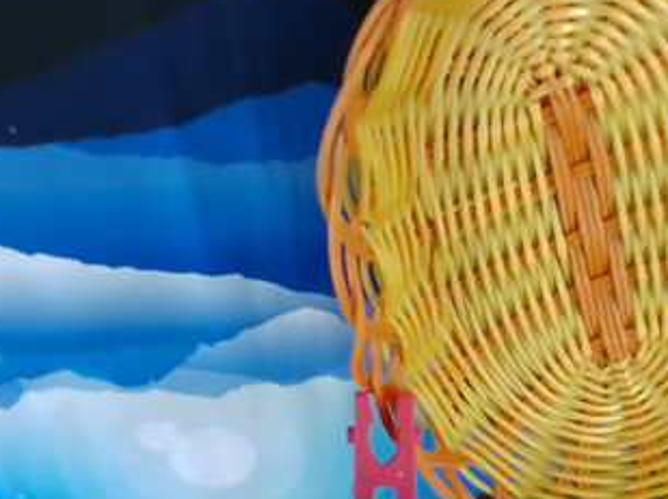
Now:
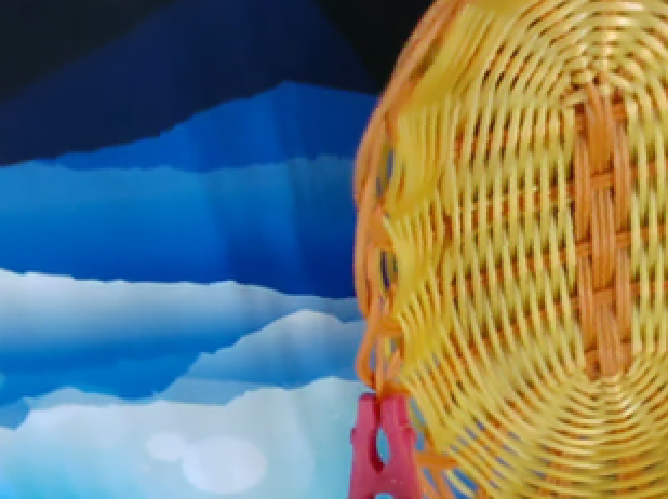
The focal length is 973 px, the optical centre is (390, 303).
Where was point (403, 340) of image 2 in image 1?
[400, 344]
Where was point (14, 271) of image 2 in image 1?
[22, 251]
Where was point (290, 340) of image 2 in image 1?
[289, 336]
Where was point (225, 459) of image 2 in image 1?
[216, 452]
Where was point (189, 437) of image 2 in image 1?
[181, 428]
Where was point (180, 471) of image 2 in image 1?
[170, 462]
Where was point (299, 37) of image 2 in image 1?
[323, 38]
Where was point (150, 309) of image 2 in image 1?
[154, 298]
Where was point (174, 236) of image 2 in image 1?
[183, 226]
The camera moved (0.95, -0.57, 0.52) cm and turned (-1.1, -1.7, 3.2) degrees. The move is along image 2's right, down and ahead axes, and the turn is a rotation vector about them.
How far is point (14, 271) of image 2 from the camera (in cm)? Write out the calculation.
Match in image 1: (22, 251)
Lens distortion: small
Without the rotation = (22, 251) rotated by (1.1, 1.7, -3.2) degrees = (51, 253)
Shift in x = 51 - 14 = 37 px
Pixels from centre = 51 - 390 = -339 px
Depth = (focal length * move right - pixels from centre * move ahead) / shift = (973 * 0.95 - (-339) * 0.52) / 37 = (924.35 - (-176.28)) / 37 = 1100.63 / 37 = 29.7 cm
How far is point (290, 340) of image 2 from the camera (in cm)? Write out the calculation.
Match in image 1: (289, 336)
Lens distortion: small
Without the rotation = (289, 336) rotated by (1.1, 1.7, -3.2) degrees = (320, 322)
Shift in x = 320 - 290 = 30 px
Pixels from centre = 320 - 390 = -70 px
Depth = (focal length * move right - pixels from centre * move ahead) / shift = (973 * 0.95 - (-70) * 0.52) / 30 = (924.35 - (-36.4)) / 30 = 960.75 / 30 = 32.0 cm
